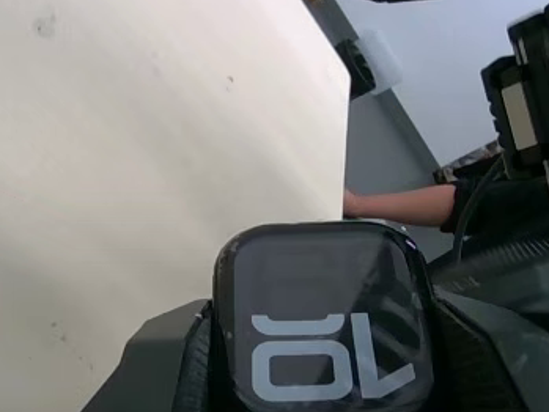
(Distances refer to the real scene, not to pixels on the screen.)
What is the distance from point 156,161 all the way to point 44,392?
10.4 centimetres

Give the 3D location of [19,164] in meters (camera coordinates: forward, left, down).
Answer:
(0.176, 0.072, -0.012)

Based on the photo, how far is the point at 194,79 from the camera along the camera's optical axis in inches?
11.17

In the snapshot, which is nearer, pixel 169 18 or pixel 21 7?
pixel 21 7

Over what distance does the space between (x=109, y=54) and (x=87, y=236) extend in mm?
85

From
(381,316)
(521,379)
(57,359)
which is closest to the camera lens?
(521,379)

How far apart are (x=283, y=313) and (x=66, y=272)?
0.098 metres

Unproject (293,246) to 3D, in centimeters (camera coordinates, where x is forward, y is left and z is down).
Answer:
(10.4, -0.3, 0.7)

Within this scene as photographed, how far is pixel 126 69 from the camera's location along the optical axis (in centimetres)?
24.3

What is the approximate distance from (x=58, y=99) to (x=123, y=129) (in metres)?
0.027

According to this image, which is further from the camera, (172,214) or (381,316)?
(172,214)

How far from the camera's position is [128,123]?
0.748 ft

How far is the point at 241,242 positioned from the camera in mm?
103

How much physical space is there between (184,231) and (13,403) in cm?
9.6

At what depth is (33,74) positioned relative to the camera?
0.200m

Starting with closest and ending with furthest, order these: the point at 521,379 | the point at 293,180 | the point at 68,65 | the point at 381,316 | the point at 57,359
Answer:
1. the point at 521,379
2. the point at 381,316
3. the point at 57,359
4. the point at 68,65
5. the point at 293,180

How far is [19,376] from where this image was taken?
0.145 meters

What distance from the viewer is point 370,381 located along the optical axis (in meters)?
0.085

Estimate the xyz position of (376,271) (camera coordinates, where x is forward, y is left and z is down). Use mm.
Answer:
(100, -16, 11)

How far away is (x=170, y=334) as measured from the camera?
8.2cm

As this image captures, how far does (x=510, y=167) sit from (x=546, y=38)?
1.40 inches

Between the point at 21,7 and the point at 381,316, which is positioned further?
the point at 21,7

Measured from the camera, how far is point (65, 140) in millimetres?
196
